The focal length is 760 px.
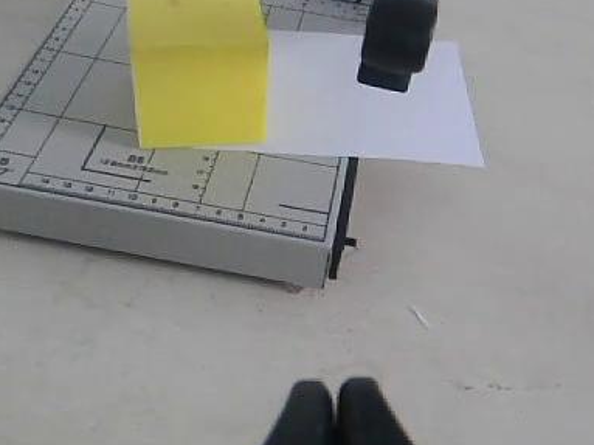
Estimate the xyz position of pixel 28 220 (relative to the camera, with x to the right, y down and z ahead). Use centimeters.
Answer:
(-12.7, -0.1, 37.1)

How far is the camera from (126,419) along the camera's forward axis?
0.322m

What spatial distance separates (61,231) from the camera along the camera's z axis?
1.224 feet

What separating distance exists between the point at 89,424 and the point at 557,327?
0.221 meters

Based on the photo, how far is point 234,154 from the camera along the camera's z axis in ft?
1.247

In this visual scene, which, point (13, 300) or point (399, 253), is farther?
point (399, 253)

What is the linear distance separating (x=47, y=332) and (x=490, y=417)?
200 mm

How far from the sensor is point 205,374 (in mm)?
339

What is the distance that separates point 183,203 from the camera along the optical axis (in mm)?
356

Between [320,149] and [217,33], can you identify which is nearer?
[217,33]

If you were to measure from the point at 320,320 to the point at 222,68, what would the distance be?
0.125 metres

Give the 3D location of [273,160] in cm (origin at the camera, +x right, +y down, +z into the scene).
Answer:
(-1.1, -3.1, 38.0)

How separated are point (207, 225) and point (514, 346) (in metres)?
0.156

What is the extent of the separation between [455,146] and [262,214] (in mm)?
113

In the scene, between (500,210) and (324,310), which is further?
(500,210)

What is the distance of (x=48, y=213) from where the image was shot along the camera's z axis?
364mm

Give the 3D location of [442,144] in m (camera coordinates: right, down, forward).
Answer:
(0.076, -0.041, 0.397)

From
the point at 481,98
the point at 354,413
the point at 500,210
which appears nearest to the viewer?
the point at 354,413

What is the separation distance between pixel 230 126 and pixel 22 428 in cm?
16.3

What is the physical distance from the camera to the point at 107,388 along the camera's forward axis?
13.06 inches

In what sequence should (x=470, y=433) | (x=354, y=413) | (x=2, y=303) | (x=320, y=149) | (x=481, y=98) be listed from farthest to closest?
(x=481, y=98)
(x=320, y=149)
(x=2, y=303)
(x=470, y=433)
(x=354, y=413)

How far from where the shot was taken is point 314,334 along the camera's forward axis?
357mm

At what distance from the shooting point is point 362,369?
0.346 m
